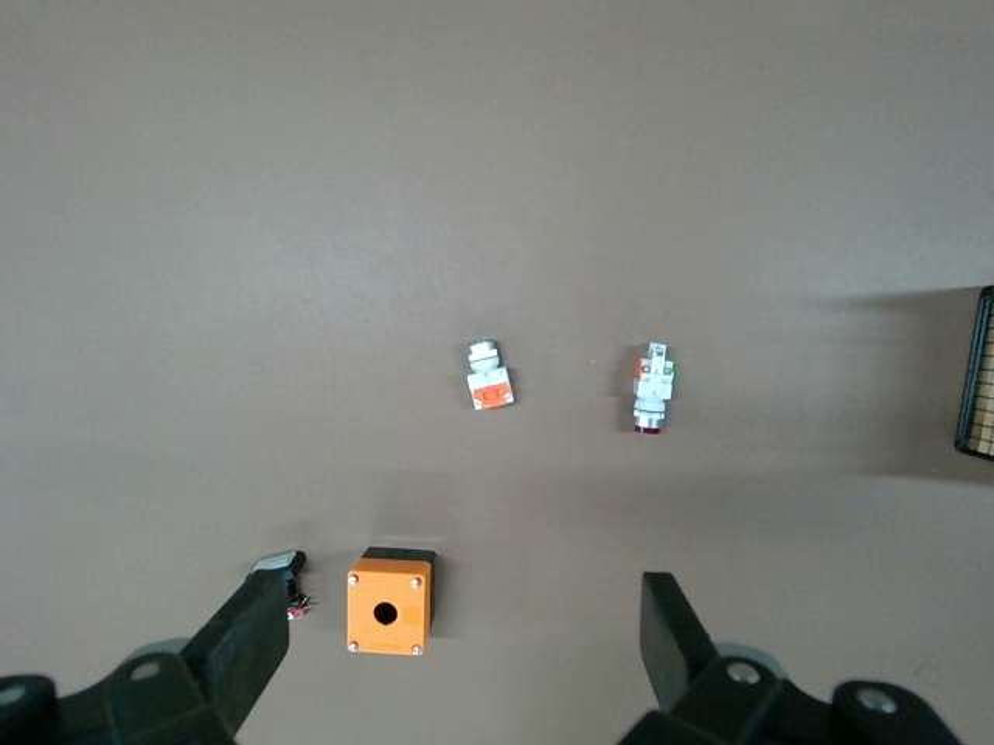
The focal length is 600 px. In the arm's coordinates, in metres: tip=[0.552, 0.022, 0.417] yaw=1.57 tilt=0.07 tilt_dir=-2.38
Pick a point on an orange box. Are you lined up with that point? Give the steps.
Orange box: at (390, 606)
Going straight down, the gripper lands at: (512, 425)
Gap right in the picture ≈ -0.116 m
Gap up in the picture ≈ -0.163 m
Picture right, in the arm's axes = (cos(yaw), sin(yaw)) = (cos(1.57), sin(1.57)) = (0.001, 1.000)
Picture up, in the arm's axes = (-sin(yaw), cos(yaw)) = (-1.000, 0.001)
Move = gap right · picture right + gap up · picture up = -0.116 · (0.001, 1.000) + (-0.163) · (-1.000, 0.001) = (0.163, -0.116) m
Target = tip + move = (0.552, 0.022) + (0.163, -0.116) = (0.715, -0.094) m
Distance to move = √(0.163² + (-0.116)²) = 0.200 m
Lined up (within 0.02 m)? 0.200 ≥ 0.02, so no
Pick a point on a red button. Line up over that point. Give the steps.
Red button: at (654, 390)
Going straight down, the gripper lands at: (512, 425)
Gap right in the picture ≈ 0.130 m
Gap up in the picture ≈ 0.035 m
Picture right, in the arm's axes = (cos(yaw), sin(yaw)) = (cos(1.57), sin(1.57)) = (0.001, 1.000)
Picture up, in the arm's axes = (-sin(yaw), cos(yaw)) = (-1.000, 0.001)
Move = gap right · picture right + gap up · picture up = 0.130 · (0.001, 1.000) + 0.035 · (-1.000, 0.001) = (-0.035, 0.130) m
Target = tip + move = (0.552, 0.022) + (-0.035, 0.130) = (0.517, 0.152) m
Distance to move = √((-0.035)² + 0.130²) = 0.135 m
Already lined up (within 0.02 m)? 0.135 ≥ 0.02, so no
